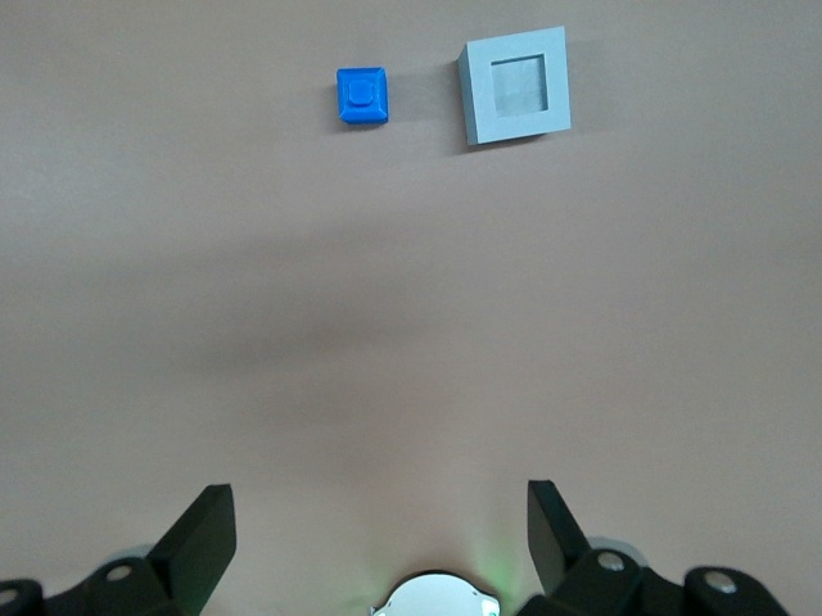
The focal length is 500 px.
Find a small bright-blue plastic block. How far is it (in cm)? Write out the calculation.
Pixel: (361, 86)
Edges: (338, 97), (386, 94)
Span in pixels = sqrt((386 - 338)**2 + (97 - 94)**2) = 48 px
True span ~ 4.7 cm
Depth = focal length * true span / span in pixels = 500 * 4.7 / 48 = 49.0 cm
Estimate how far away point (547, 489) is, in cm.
13.0
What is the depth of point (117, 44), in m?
0.514
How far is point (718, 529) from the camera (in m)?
0.690
